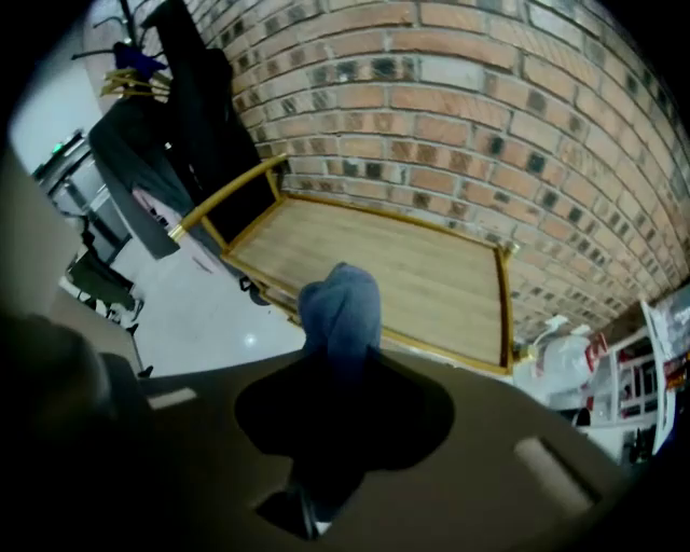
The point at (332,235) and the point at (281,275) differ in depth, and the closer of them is the point at (281,275).
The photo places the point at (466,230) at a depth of 39.3 centimetres.
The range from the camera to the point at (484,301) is 24.4 centimetres.
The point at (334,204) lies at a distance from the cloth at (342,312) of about 40.6 centimetres.
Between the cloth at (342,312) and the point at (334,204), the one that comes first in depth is the cloth at (342,312).
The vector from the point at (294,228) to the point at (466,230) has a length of 47.7 centimetres.
